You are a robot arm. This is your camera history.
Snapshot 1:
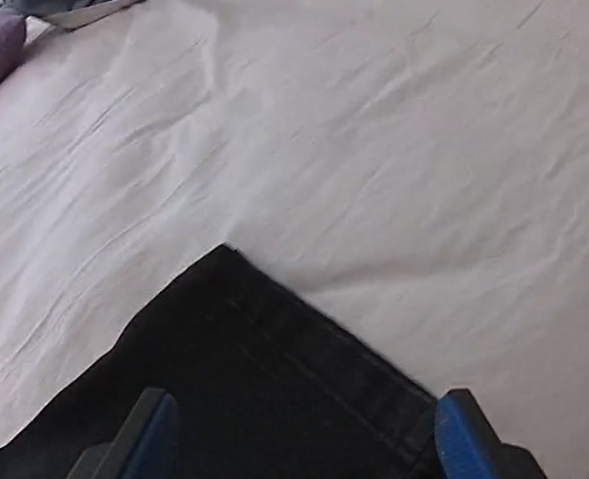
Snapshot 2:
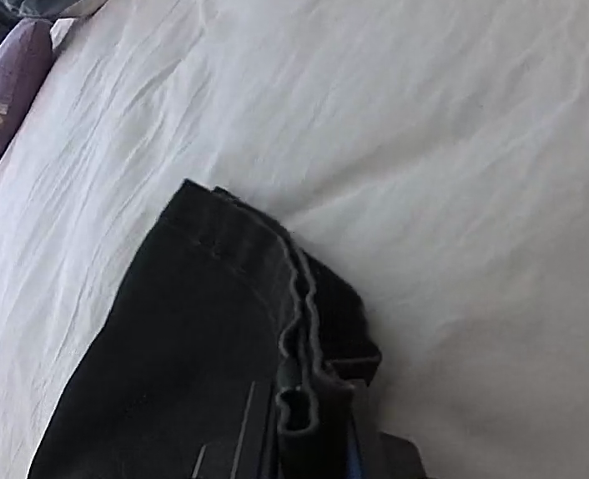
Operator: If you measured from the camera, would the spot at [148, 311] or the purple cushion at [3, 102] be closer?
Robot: the spot at [148, 311]
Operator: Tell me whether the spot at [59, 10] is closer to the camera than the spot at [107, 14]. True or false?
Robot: false
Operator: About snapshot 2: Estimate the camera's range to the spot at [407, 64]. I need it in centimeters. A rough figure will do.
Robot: 22 cm
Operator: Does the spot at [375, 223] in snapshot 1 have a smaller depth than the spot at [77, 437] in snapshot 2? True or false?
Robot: false
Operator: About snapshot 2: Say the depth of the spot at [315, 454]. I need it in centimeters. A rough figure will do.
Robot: 10 cm
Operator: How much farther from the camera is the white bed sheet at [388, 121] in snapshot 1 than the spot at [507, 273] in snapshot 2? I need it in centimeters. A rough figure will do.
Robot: 20 cm
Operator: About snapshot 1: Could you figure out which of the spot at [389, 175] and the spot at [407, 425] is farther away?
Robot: the spot at [389, 175]
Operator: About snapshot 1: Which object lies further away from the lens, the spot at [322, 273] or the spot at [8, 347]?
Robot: the spot at [8, 347]
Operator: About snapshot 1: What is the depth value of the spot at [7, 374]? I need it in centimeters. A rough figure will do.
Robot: 31 cm
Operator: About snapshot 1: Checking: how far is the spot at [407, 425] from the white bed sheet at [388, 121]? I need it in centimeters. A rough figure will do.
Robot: 22 cm
